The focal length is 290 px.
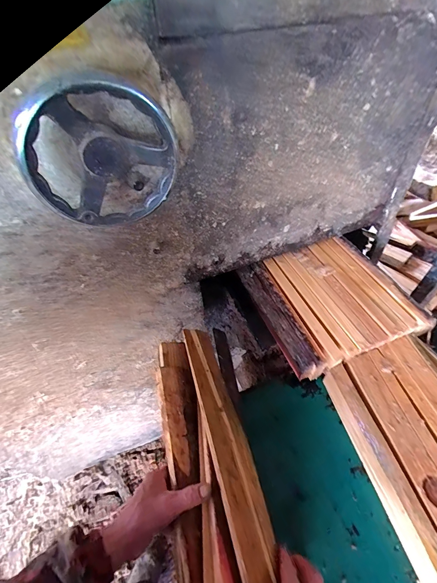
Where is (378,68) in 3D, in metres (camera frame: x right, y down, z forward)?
(0.225, -0.313, 0.408)

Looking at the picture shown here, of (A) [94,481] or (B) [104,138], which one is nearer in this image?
(B) [104,138]

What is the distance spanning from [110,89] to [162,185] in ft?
0.357

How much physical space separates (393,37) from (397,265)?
0.800 metres

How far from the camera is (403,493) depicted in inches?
15.49

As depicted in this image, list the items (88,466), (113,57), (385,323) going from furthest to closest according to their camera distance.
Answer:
1. (88,466)
2. (385,323)
3. (113,57)

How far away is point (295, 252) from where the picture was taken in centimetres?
64.1

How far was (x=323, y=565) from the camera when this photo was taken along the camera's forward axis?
1.315ft

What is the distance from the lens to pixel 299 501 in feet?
1.456

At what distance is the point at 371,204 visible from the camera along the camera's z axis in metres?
0.619

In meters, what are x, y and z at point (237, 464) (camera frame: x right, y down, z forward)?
(0.028, 0.248, 0.416)

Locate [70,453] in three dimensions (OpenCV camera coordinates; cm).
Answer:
(-48.6, 53.0, 95.1)

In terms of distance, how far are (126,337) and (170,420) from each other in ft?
0.766

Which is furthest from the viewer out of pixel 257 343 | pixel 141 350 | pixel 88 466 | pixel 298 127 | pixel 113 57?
pixel 88 466

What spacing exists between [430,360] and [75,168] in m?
0.627

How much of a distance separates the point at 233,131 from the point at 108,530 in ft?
1.769

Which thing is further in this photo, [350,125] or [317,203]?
[317,203]

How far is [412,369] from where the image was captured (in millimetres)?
493

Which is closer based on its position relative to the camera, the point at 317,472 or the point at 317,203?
the point at 317,472

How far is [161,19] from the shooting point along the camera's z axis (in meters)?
0.294

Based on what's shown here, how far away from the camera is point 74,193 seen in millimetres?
374

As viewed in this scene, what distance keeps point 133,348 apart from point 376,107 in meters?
0.648

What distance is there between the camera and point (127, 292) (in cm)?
54.1
